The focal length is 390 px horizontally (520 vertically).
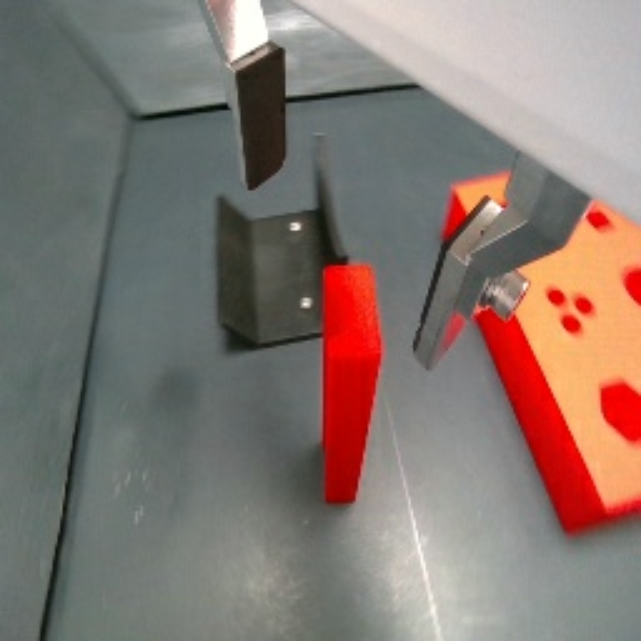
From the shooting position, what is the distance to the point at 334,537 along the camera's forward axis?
0.276m

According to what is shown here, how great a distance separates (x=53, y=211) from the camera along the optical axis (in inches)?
14.58

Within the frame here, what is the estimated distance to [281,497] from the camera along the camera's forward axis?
0.290m

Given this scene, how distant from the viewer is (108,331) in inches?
14.14

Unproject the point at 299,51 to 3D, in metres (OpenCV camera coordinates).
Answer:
(-0.018, -0.267, 0.511)

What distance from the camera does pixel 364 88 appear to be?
0.526m

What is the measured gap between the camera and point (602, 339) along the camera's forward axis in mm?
287

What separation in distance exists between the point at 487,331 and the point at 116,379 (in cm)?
32.3

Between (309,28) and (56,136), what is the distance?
1.040 ft

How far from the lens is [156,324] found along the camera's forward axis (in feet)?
1.189

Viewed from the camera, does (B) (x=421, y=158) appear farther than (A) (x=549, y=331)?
Yes

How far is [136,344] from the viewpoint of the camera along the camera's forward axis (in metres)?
0.353

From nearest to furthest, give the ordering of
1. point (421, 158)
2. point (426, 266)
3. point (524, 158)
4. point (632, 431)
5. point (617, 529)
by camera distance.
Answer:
point (524, 158) → point (632, 431) → point (617, 529) → point (426, 266) → point (421, 158)

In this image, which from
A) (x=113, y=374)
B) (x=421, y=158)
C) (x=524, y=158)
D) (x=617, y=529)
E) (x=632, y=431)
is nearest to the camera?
(x=524, y=158)

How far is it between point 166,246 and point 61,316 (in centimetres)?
11.1

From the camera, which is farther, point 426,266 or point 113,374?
point 426,266

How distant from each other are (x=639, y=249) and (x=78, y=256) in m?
0.500

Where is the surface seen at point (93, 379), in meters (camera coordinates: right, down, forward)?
(-0.189, 0.036, 0.336)

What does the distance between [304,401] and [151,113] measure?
37.2 centimetres

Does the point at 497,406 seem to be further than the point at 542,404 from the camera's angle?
Yes

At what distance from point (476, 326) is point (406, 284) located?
0.070 metres

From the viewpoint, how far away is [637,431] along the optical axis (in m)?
0.255

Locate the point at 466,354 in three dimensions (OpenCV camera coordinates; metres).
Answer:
(0.135, 0.021, 0.343)
